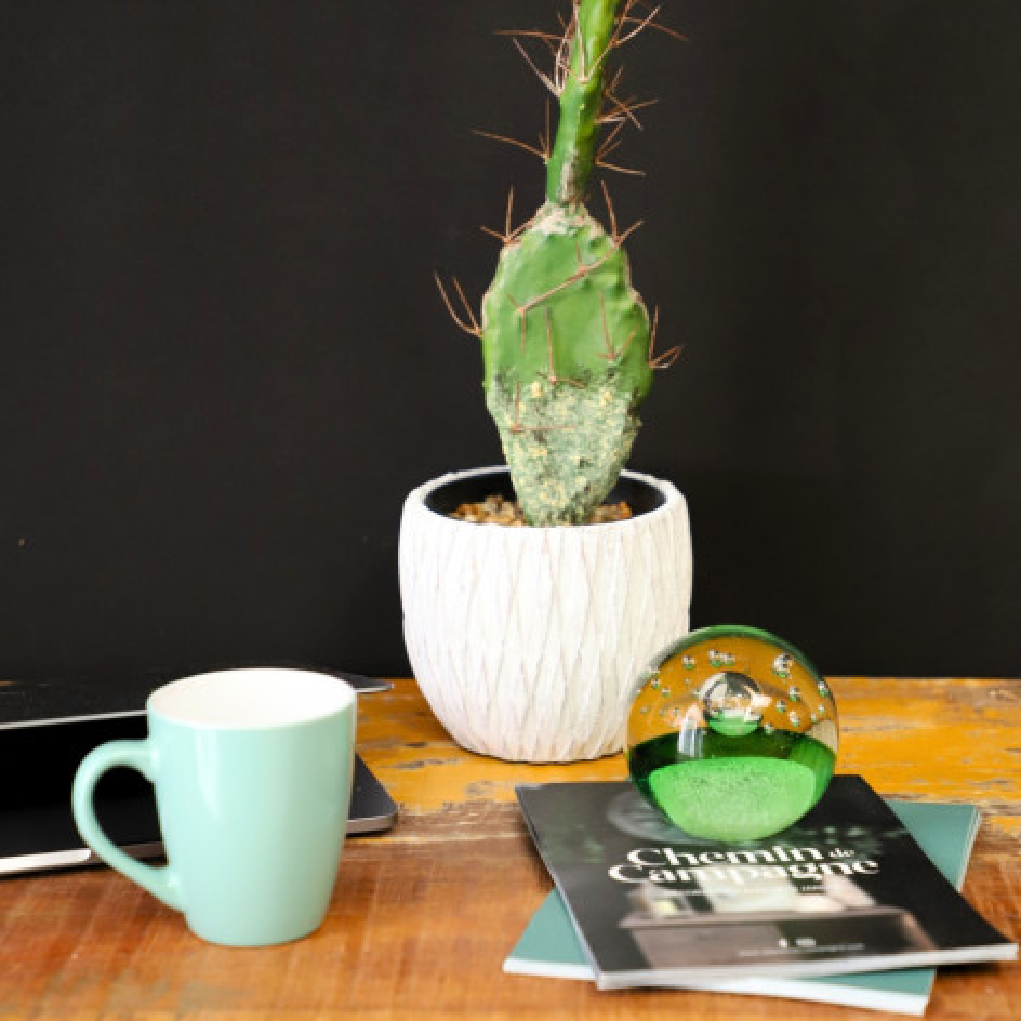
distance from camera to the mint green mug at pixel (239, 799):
0.903 meters
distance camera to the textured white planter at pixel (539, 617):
1.079 meters
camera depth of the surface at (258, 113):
1.205 meters
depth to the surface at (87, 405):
1.236 meters
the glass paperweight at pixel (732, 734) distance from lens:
0.996 meters
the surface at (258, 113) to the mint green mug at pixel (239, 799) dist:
0.440 meters
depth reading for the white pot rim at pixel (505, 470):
1.199 meters
